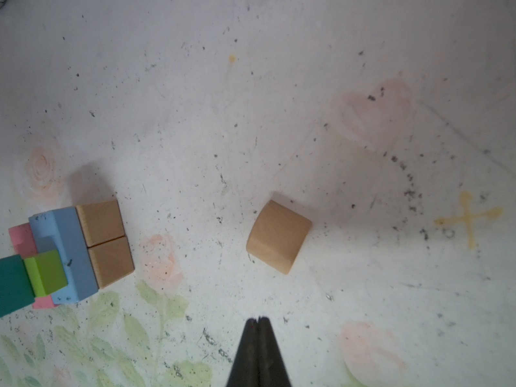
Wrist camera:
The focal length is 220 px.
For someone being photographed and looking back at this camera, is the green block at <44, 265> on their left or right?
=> right
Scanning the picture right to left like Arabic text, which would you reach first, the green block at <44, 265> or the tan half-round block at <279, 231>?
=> the tan half-round block
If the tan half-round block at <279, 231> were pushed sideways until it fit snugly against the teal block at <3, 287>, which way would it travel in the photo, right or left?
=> left
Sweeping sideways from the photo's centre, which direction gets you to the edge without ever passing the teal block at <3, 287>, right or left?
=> right
